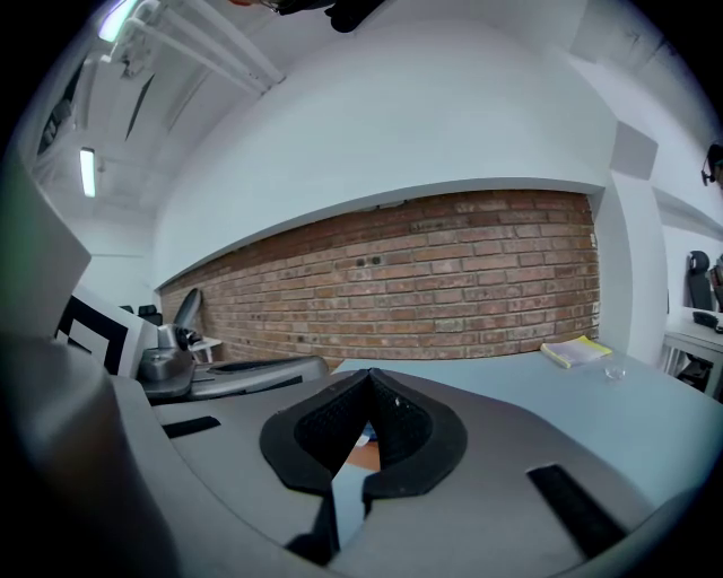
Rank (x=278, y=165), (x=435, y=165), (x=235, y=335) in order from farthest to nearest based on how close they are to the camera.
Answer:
1. (x=235, y=335)
2. (x=278, y=165)
3. (x=435, y=165)

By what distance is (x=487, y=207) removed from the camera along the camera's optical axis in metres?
0.55

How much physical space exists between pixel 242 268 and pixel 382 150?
1052mm

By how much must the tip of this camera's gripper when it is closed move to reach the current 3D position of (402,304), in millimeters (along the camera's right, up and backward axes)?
(146, -8, -572)

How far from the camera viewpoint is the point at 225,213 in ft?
2.78

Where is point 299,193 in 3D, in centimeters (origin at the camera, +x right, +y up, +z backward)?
(-29.3, 41.1, -65.4)

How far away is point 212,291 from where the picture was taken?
3.700 ft

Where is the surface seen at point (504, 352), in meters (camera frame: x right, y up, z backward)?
(0.546, -0.256, -0.558)

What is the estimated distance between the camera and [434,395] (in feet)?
0.24

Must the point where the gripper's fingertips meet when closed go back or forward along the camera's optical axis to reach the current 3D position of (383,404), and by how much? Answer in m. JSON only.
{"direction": "back", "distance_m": 0.018}

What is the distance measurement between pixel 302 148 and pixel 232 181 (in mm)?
602

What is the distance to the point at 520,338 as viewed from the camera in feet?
1.76

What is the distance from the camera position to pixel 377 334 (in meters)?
0.72

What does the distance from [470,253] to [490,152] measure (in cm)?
37.4

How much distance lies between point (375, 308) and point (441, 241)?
37.9cm

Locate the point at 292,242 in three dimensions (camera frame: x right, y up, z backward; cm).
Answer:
(-39.5, 24.4, -83.2)

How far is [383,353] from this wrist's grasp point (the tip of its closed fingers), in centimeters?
65.3

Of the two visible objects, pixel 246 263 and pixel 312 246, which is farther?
pixel 246 263

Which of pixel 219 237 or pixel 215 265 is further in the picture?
pixel 215 265

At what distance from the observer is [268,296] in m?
0.91

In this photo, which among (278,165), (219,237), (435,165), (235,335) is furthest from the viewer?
(235,335)

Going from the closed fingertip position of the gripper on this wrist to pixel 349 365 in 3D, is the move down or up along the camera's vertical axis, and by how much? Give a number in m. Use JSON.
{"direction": "down", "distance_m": 0.274}

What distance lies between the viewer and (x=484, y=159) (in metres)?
0.43

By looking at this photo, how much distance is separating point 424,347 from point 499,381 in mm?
306

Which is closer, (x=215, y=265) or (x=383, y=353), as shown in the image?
(x=383, y=353)

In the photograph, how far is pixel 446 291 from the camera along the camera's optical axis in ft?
2.05

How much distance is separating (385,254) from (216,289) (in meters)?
1.36
